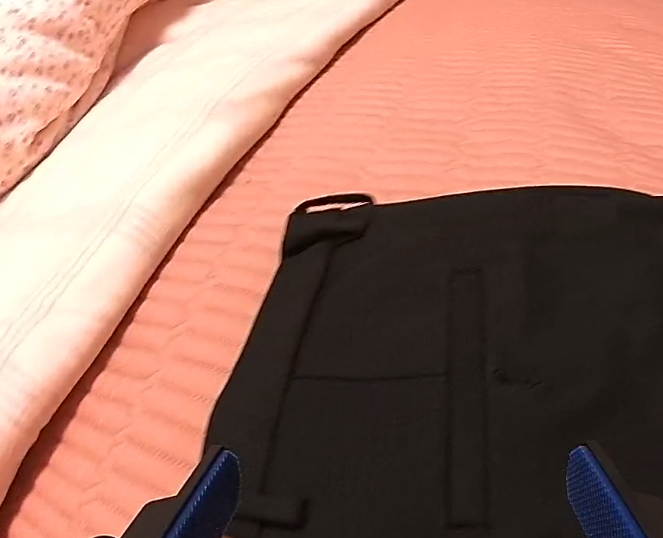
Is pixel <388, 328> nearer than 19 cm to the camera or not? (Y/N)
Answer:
N.
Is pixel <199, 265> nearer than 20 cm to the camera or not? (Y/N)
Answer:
N.
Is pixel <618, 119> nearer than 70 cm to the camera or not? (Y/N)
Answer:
Y.
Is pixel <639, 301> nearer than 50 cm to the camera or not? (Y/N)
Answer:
Y.
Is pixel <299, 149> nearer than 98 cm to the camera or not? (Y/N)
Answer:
Y.
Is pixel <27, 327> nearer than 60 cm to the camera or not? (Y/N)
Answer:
Y.
